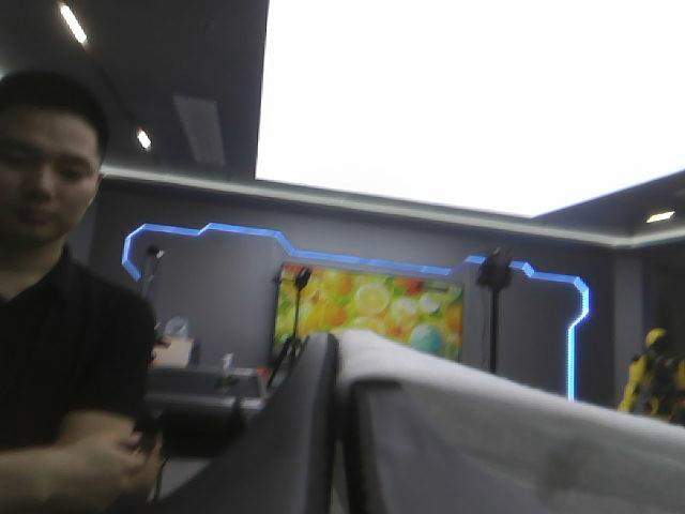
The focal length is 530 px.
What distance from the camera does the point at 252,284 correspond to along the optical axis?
16.042ft

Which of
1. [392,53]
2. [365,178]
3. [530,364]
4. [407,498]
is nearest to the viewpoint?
[407,498]

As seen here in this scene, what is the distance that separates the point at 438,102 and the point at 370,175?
1.246m

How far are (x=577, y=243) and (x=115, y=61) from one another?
5015 mm

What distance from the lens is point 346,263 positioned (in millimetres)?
5294

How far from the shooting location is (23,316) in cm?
70.5

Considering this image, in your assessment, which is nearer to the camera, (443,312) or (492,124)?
(492,124)

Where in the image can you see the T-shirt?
(514, 428)

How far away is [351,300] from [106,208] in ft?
7.924

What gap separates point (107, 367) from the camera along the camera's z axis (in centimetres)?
75.7

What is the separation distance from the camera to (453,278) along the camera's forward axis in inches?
221.00

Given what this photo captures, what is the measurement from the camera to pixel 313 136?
127.99 inches

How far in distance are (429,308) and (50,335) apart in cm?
499.9

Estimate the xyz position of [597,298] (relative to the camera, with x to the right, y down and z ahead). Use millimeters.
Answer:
(2801, 733, 5761)

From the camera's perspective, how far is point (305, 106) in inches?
111.81

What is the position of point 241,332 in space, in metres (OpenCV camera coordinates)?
(-0.872, 0.922, 4.778)

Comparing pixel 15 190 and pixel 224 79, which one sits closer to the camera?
pixel 15 190

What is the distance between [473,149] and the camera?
3.332 metres
